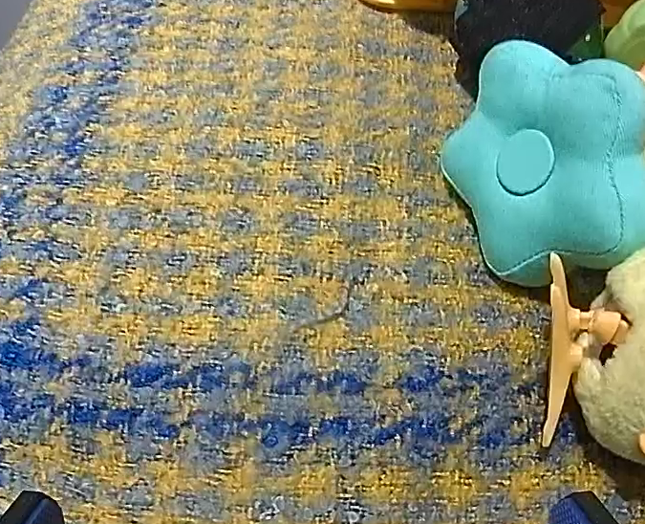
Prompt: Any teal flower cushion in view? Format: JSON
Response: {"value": true}

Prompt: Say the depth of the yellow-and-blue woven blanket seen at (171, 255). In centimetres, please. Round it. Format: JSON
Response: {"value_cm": 19}

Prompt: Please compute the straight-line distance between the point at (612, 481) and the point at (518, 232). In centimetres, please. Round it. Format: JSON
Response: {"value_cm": 8}

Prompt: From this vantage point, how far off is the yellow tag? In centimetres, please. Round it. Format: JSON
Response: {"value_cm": null}

